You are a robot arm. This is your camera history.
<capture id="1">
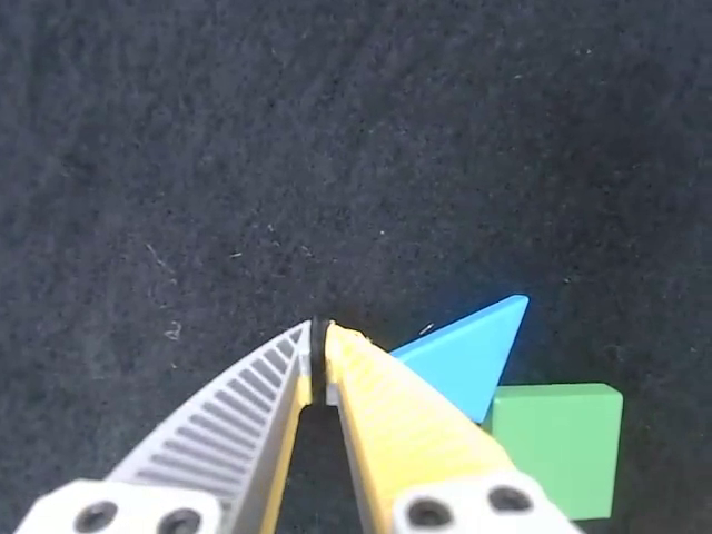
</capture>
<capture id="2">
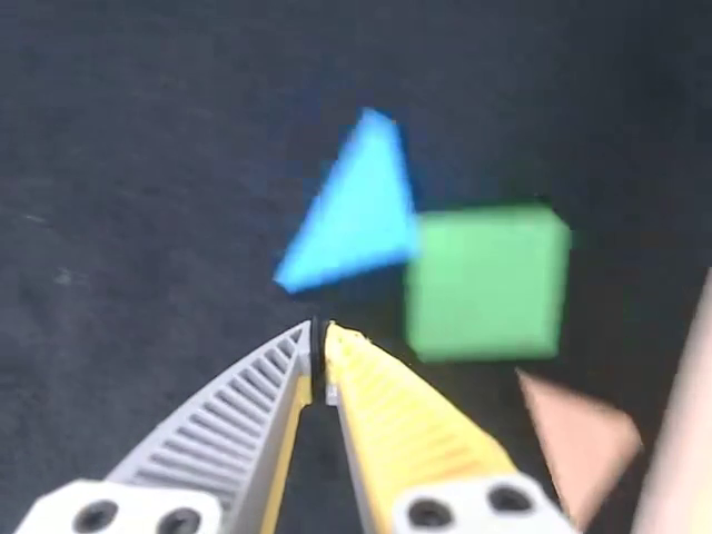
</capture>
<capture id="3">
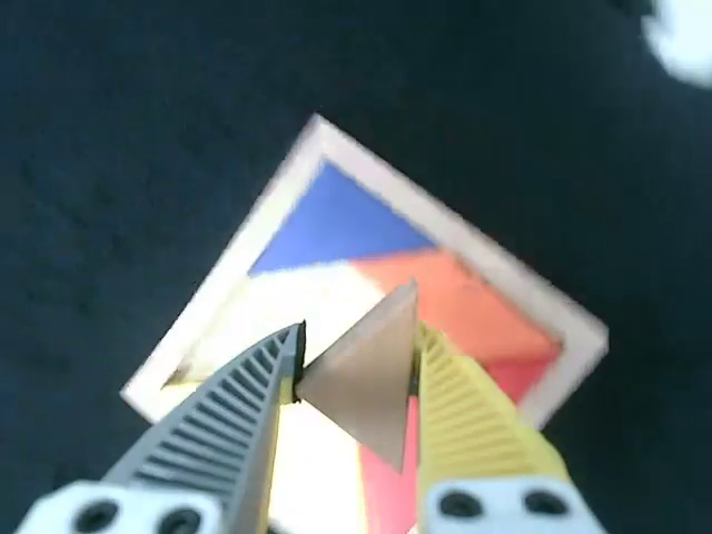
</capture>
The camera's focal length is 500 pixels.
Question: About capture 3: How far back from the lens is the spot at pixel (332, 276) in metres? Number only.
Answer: 0.177

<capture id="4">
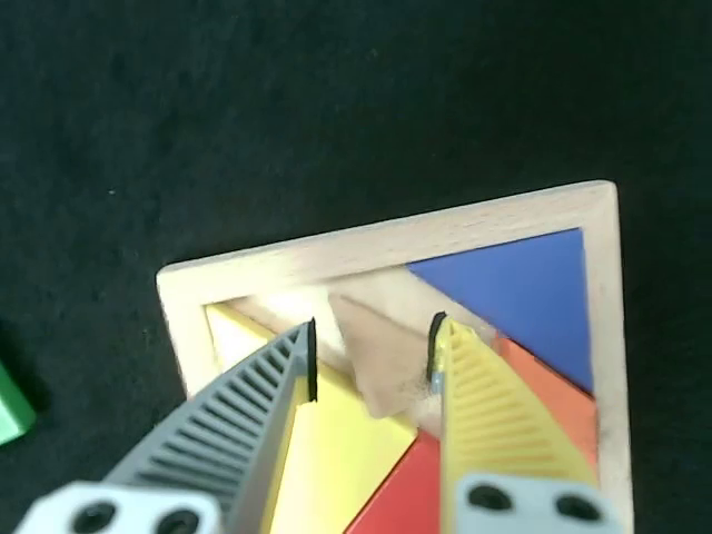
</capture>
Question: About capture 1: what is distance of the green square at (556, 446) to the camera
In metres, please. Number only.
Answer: 0.130

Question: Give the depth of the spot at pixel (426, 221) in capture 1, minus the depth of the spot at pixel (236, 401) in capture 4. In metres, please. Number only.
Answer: 0.034

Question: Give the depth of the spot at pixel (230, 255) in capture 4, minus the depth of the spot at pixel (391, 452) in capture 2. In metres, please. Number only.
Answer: 0.046

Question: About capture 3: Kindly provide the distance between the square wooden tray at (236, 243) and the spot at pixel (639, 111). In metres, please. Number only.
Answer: 0.140

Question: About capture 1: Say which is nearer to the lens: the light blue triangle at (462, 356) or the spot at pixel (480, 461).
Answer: spot at pixel (480, 461)

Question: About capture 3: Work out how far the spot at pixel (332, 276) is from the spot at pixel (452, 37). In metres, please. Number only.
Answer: 0.090

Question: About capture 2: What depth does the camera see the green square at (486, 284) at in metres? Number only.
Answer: 0.126

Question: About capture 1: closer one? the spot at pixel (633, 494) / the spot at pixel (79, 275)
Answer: spot at pixel (79, 275)

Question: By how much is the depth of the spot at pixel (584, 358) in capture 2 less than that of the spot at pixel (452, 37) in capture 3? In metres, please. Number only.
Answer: 0.028

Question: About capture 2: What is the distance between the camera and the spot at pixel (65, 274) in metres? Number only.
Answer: 0.133

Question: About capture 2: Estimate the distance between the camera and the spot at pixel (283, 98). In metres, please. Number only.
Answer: 0.126

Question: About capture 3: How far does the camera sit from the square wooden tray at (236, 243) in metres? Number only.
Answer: 0.177

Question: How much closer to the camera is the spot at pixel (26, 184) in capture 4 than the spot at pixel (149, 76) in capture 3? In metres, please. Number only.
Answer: 0.054

